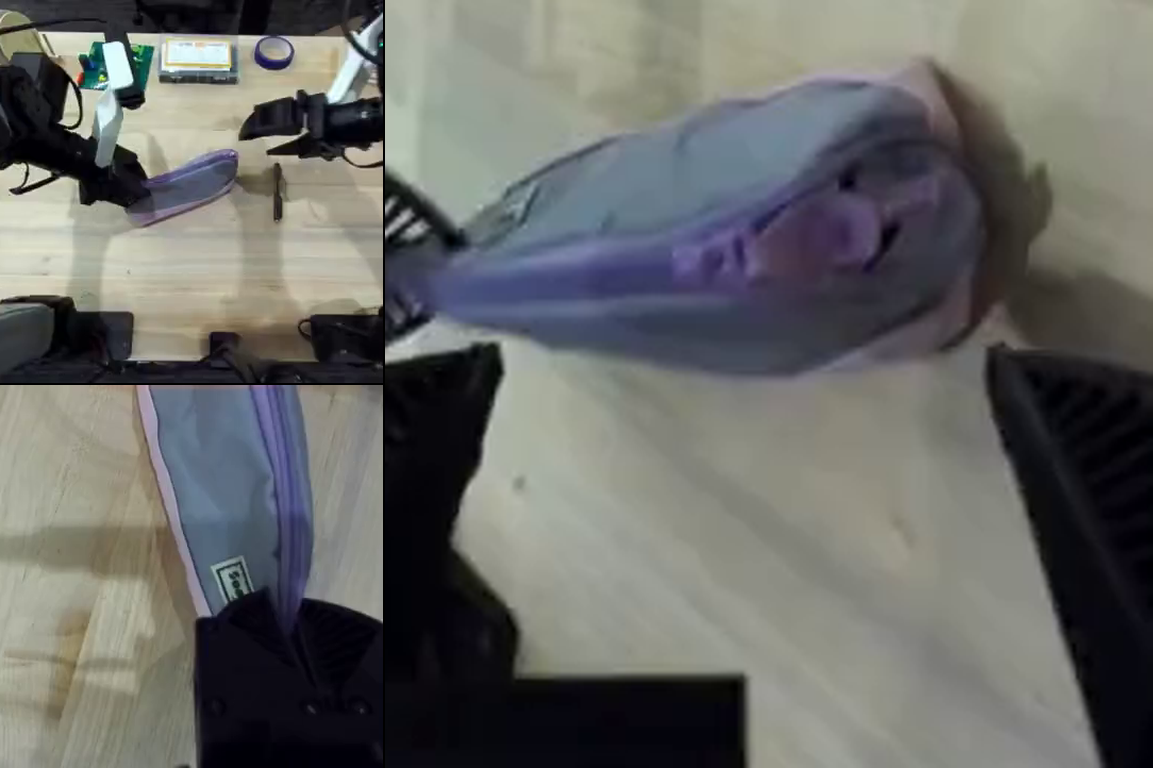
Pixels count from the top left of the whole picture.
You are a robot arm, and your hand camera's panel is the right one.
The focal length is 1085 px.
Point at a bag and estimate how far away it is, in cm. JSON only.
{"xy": [721, 241], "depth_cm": 24.9}
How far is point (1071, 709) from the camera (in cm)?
29.7
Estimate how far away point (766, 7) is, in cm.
35.6
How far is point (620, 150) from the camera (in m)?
0.33
